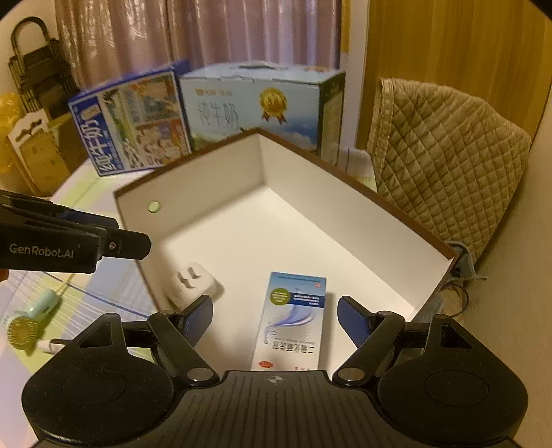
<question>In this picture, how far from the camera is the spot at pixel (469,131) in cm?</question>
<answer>It's 38.9 cm away.</answer>
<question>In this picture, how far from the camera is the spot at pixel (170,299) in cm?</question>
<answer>It's 29.2 cm away.</answer>
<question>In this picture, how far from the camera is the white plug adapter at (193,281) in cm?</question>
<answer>It's 30.4 cm away.</answer>
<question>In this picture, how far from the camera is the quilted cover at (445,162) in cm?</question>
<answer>It's 44.8 cm away.</answer>
